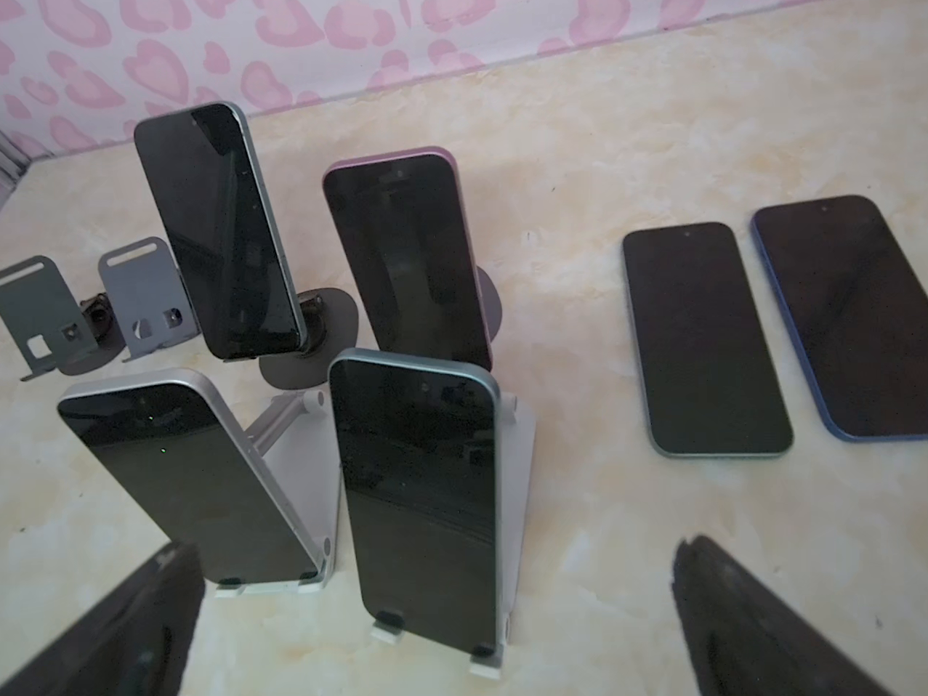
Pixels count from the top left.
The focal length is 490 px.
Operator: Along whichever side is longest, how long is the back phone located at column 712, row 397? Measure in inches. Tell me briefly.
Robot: Roughly 5.7 in.
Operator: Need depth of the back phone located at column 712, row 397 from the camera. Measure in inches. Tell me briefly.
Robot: Around 10.9 in.
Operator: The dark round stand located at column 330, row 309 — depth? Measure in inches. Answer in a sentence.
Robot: It's 15.4 in away.
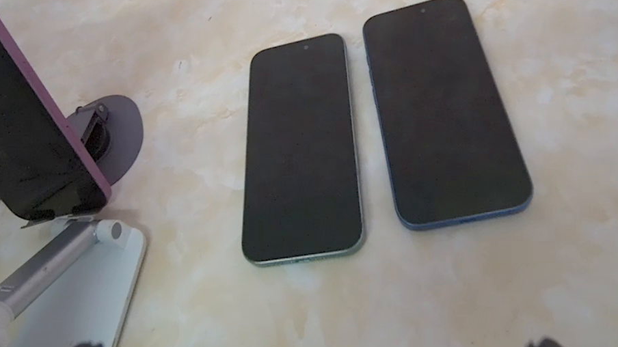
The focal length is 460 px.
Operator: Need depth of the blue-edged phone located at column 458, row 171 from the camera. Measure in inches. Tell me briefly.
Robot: Around 9.9 in.
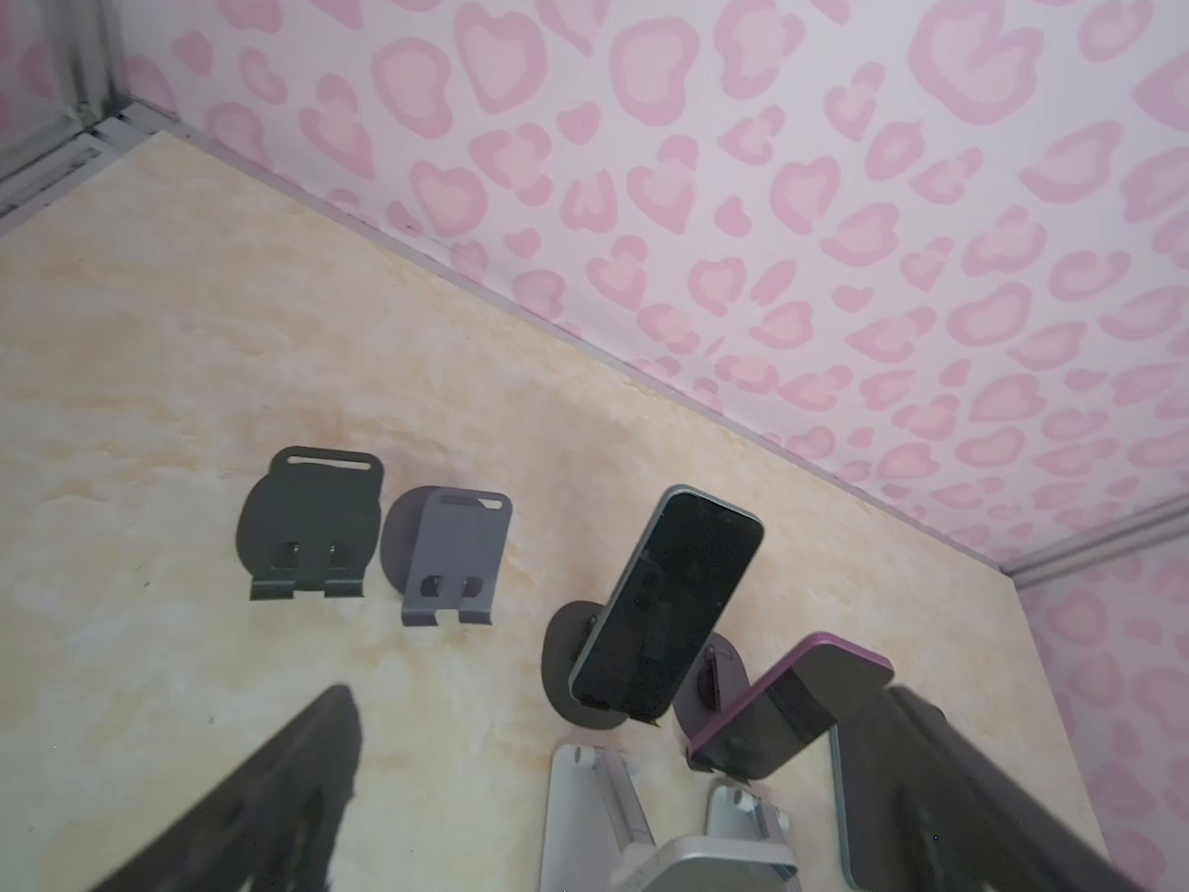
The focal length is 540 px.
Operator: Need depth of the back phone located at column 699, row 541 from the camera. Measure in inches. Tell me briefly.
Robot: Around 12.6 in.
